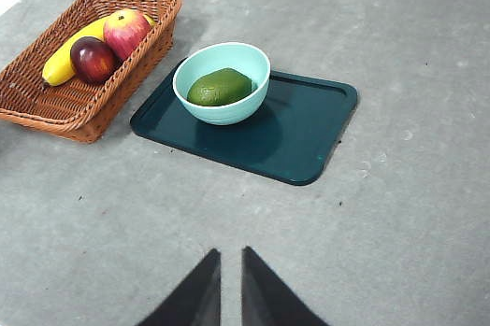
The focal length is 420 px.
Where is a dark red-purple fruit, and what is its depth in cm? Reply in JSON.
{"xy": [93, 59], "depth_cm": 56.8}
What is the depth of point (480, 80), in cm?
50.0
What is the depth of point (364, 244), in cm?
40.0
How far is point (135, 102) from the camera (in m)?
0.60
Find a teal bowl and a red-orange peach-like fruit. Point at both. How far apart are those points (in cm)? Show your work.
Teal bowl: pixel (245, 61), depth ~ 53.9 cm
Red-orange peach-like fruit: pixel (125, 30), depth ~ 57.1 cm
Gap in the image plane ~ 16.8 cm
Depth gap = 57.1 - 53.9 = 3.2 cm
Distance = sqrt(gap in the image plane**2 + depth gap**2) = sqrt(16.8**2 + 3.2**2) = 17.1 cm
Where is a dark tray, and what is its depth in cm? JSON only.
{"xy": [296, 130], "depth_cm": 50.3}
